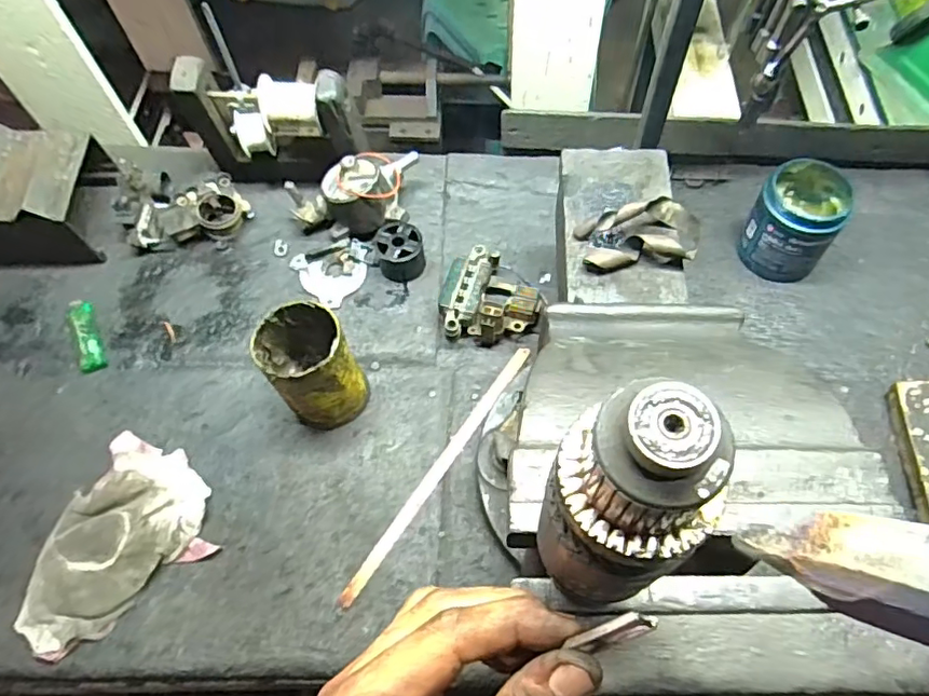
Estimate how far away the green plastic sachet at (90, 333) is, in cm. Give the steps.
Endpoints: (78, 301), (95, 371)
True size ≈ 7.4 cm
Apparent size = √((95 - 78)² + (371 - 301)²) = 72 px
Focal length ≈ 610 px
Distance from the camera = focal length · true size / apparent size = 610 · 7.4 / 72 = 62.7 cm
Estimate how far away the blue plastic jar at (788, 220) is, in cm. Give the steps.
Endpoints: (824, 162), (766, 280)
True size ≈ 14.5 cm
Apparent size = √((824 - 766)² + (280 - 162)²) = 131 px
Distance from the camera = focal length · true size / apparent size = 610 · 14.5 / 131 = 67.5 cm
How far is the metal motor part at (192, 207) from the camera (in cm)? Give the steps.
Endpoints: (115, 203), (251, 218)
True size ≈ 15.2 cm
Apparent size = √((251 - 115)² + (218 - 203)²) = 137 px
Distance from the camera = focal length · true size / apparent size = 610 · 15.2 / 137 = 67.7 cm
